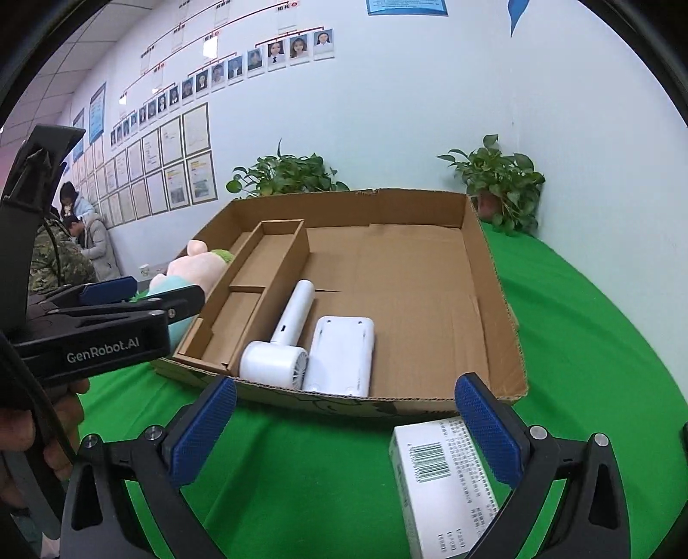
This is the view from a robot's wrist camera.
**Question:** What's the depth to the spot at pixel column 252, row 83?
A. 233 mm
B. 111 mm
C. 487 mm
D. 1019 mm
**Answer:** D

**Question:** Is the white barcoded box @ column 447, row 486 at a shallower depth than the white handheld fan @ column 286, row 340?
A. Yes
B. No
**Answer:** A

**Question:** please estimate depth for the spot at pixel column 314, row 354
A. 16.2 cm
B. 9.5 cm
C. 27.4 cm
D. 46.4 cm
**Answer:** C

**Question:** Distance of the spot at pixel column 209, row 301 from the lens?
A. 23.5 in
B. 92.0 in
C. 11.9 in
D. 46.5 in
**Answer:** C

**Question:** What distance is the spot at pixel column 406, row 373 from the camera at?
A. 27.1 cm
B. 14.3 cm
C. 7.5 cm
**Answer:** A

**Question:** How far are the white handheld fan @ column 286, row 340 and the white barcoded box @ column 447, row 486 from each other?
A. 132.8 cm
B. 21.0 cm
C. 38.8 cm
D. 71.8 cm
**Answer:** B

